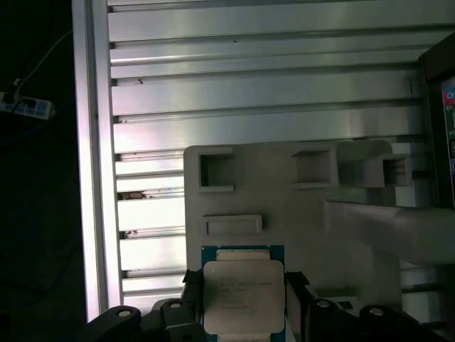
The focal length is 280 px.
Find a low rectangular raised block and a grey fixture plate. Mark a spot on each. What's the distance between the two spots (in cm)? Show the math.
Low rectangular raised block: pixel (234, 225), depth ≈ 27.2 cm
Grey fixture plate: pixel (284, 206), depth ≈ 28.6 cm
Difference in the image plane ≈ 5.4 cm
Depth difference = 28.6 − 27.2 = 1.4 cm
Total distance = √(difference in the image plane² + depth difference²) = √(5.4² + 1.4²) = 5.6 cm
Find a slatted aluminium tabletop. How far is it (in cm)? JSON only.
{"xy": [249, 79], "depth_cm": 29.8}
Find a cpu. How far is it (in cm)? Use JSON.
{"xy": [243, 295], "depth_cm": 14.1}
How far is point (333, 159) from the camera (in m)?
0.250
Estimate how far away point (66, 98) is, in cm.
110.7
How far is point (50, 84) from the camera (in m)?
1.109
